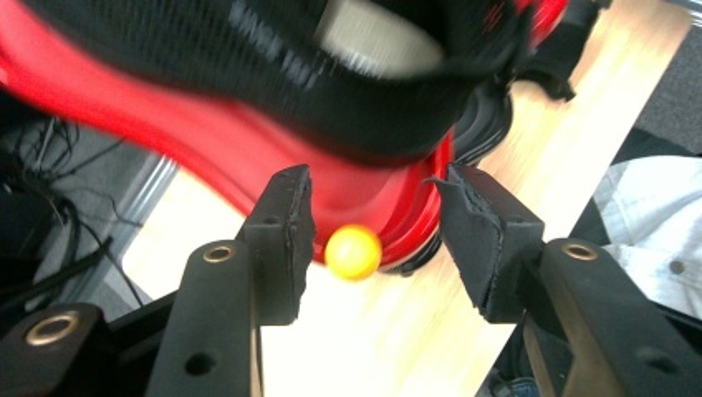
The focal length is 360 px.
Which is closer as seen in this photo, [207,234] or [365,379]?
[365,379]

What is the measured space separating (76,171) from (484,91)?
1814 millimetres

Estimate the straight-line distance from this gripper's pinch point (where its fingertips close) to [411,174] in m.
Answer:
0.12

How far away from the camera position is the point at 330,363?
529 mm

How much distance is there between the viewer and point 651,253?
1.484ft

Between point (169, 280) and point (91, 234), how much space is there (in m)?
1.19

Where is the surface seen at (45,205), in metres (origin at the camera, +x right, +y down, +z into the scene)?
(-1.398, 0.032, 1.630)

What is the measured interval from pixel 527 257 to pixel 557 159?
0.50 metres

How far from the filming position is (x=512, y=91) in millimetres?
540

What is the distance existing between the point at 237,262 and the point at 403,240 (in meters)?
0.17

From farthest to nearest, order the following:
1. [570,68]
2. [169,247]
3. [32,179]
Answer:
[32,179] > [169,247] > [570,68]

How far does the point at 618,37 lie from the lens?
51.7cm

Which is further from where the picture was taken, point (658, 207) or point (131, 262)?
point (131, 262)

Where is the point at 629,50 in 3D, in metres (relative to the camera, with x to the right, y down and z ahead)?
(0.398, -0.212, 0.509)

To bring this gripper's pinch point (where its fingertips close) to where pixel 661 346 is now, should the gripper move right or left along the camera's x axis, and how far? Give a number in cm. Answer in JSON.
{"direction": "right", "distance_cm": 4.0}

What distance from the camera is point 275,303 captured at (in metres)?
0.09

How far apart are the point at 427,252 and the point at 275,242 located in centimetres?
36.4

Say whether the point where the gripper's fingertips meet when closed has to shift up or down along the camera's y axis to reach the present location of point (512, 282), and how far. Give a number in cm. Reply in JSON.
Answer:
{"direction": "down", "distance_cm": 2.4}

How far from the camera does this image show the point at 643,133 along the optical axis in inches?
23.01

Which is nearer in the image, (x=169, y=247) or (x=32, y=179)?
(x=169, y=247)

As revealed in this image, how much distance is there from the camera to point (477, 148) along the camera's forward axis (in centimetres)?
42.9

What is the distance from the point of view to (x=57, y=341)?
0.06m

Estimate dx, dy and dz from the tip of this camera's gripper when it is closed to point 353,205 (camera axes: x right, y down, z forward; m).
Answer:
(-0.003, 0.009, 0.125)

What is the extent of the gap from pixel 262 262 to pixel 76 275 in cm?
181.3

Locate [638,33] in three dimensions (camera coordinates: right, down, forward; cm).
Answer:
(41.1, -23.7, 51.1)

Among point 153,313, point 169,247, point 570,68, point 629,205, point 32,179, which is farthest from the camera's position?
point 32,179

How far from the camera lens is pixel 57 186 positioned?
1.61m
